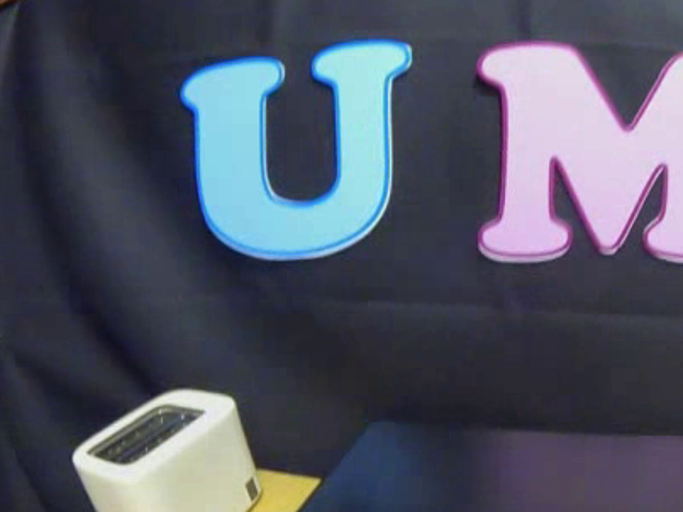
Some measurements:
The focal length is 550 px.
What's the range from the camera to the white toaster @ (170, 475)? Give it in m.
I'd say 0.537 metres.
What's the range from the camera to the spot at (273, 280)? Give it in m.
I'd say 0.823 metres.
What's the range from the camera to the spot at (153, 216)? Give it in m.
I'd say 0.862 metres.
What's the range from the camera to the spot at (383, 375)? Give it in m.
I'd say 0.791 metres.
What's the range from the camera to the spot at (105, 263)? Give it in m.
I'd say 0.841 metres.
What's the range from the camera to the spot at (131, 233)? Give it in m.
I'd say 0.849 metres.
